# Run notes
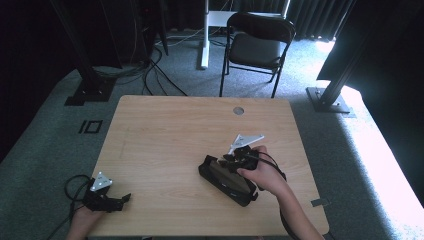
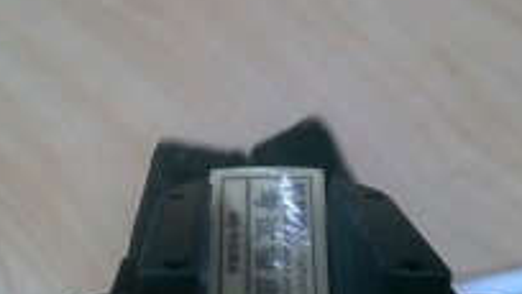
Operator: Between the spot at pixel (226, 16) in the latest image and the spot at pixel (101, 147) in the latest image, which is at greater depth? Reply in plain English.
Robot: Comparing the spot at pixel (226, 16) in the latest image with the spot at pixel (101, 147) in the latest image, the object at greater depth is the spot at pixel (226, 16) in the latest image.
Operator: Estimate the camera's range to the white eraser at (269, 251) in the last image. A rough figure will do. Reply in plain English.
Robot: The white eraser at (269, 251) in the last image lies at roughly 10 cm from the camera.
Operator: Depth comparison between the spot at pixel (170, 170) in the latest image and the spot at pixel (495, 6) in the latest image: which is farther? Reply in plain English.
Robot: Checking the spot at pixel (170, 170) in the latest image against the spot at pixel (495, 6) in the latest image, the farther from the camera turns out to be the spot at pixel (495, 6) in the latest image.
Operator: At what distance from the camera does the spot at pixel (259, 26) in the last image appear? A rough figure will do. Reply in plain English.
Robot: The spot at pixel (259, 26) in the last image has a depth from the camera of 31 cm.
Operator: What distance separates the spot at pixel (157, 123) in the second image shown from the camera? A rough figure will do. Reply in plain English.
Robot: The z-distance from the camera to the spot at pixel (157, 123) in the second image shown is 28 cm.
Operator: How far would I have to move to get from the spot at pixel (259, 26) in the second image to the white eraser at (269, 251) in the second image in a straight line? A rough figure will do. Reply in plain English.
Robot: The direct distance between the spot at pixel (259, 26) in the second image and the white eraser at (269, 251) in the second image works out to 22 cm.
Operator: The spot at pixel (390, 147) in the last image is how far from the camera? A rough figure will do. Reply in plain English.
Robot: Along the camera's viewing axis, the spot at pixel (390, 147) in the last image is 26 cm out.
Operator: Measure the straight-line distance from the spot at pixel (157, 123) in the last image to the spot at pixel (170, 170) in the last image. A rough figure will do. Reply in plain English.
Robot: In the real scene, the spot at pixel (157, 123) in the last image and the spot at pixel (170, 170) in the last image are separated by 9 cm, point to point.
